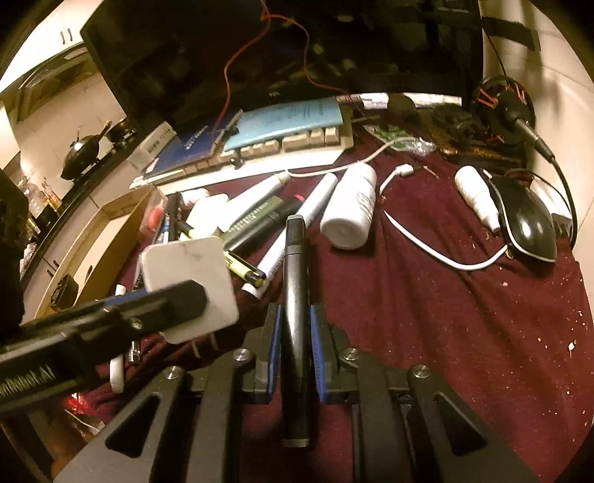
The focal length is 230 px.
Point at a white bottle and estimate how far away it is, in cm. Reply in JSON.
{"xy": [351, 207], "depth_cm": 15.0}
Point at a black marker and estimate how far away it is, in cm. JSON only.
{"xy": [294, 316], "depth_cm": 12.0}
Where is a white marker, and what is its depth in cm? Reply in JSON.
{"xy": [317, 197], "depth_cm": 19.9}
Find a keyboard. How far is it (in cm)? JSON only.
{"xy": [281, 145], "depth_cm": 29.0}
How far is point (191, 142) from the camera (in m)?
0.34
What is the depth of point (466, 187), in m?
0.15
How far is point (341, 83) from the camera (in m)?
0.29
